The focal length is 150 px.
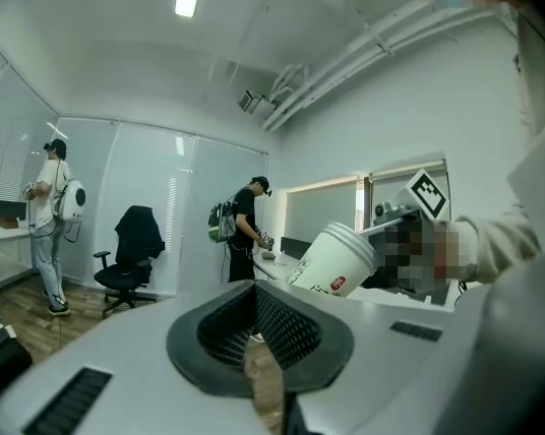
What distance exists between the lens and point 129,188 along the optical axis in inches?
55.06

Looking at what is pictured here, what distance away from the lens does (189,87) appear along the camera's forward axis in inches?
66.10

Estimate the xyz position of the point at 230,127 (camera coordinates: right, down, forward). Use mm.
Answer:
(-624, -1388, 2071)

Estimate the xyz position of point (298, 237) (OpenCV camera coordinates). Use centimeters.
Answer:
(37.0, 28.2, 217.6)

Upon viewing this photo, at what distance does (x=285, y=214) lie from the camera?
249.5 centimetres

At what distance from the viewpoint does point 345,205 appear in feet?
5.321

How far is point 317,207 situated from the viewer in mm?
1946

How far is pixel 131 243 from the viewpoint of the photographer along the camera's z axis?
1.306 m

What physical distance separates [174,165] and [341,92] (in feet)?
7.714

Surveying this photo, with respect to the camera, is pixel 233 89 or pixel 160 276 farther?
pixel 233 89

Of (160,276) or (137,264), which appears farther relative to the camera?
(160,276)

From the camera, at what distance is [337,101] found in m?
1.602

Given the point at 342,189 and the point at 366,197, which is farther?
the point at 342,189

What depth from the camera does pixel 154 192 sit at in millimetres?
1567

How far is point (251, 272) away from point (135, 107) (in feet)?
8.774

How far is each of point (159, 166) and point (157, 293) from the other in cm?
168.9

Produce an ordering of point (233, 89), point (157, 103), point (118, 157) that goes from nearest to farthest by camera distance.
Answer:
point (118, 157) < point (157, 103) < point (233, 89)

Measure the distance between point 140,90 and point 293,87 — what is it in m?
2.251

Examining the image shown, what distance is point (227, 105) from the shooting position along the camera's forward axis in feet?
6.633

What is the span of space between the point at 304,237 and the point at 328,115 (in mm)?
1642

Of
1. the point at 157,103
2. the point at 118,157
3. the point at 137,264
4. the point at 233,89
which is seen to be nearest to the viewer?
the point at 137,264

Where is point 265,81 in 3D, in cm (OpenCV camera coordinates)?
(-5.3, -242.6, 217.8)

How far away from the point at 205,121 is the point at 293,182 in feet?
5.208
